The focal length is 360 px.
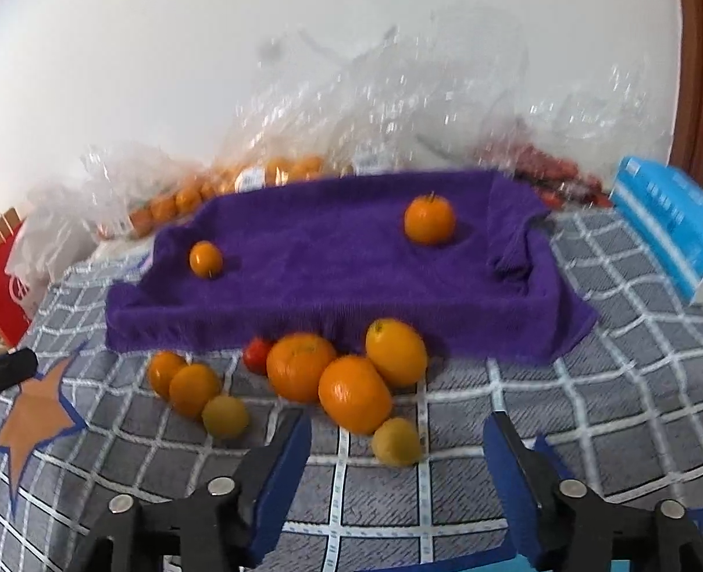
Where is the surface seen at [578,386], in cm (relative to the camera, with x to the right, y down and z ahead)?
(12.5, 5.4, 16.4)

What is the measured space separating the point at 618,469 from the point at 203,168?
0.622 m

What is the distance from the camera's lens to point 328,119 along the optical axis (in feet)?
1.367

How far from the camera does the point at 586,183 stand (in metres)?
0.326

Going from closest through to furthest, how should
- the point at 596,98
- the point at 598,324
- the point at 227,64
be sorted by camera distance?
the point at 598,324 < the point at 596,98 < the point at 227,64

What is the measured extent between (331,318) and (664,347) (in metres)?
0.216

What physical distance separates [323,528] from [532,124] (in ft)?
1.555

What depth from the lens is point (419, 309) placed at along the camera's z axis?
19.7 cm

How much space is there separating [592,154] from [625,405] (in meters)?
0.349

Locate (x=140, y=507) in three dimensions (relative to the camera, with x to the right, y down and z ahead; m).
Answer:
(-0.053, 0.050, 0.063)

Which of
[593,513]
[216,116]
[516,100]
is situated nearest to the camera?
[593,513]

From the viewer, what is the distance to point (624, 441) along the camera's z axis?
129 millimetres

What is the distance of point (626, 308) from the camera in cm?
19.9

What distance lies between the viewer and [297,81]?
398mm

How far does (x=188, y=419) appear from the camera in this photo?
205 mm

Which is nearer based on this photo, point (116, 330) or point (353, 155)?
point (116, 330)

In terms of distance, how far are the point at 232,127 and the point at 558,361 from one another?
461 millimetres

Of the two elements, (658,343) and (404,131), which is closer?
(658,343)

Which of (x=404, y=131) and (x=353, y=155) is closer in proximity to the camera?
(x=404, y=131)

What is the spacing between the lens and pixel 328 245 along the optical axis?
0.325 meters

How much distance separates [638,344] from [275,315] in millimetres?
233

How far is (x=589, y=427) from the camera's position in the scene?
143 millimetres

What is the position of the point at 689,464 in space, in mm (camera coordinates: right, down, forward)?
(173, 87, 104)
